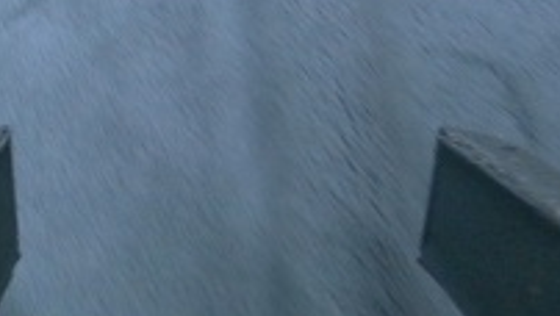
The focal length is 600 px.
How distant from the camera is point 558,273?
0.254 ft

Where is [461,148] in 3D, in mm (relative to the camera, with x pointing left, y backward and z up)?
(-26, -96, 2)

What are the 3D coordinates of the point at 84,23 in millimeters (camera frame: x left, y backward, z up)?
(59, -175, 41)

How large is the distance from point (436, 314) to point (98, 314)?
7.7 centimetres

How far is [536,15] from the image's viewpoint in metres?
0.19

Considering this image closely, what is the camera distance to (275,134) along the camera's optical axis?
0.16 m

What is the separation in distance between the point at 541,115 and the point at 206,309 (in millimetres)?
103

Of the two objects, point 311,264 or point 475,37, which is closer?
point 311,264

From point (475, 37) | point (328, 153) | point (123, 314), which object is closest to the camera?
point (123, 314)

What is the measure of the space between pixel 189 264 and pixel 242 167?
0.03 metres

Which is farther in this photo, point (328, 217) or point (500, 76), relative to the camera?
point (500, 76)

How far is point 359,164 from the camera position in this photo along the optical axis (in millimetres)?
162

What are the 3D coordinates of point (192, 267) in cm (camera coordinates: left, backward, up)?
(2.1, -14.5, -2.6)

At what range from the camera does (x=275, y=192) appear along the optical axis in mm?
156

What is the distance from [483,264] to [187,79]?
3.97 inches

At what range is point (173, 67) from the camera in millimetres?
169

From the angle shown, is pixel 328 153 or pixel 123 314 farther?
pixel 328 153

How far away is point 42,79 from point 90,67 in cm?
1.4

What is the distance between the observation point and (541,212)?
3.12 inches

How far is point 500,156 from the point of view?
0.09m

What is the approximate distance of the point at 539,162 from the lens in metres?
0.09

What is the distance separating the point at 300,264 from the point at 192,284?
2.6 cm

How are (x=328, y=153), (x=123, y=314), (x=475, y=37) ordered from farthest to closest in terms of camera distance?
(x=475, y=37) > (x=328, y=153) > (x=123, y=314)
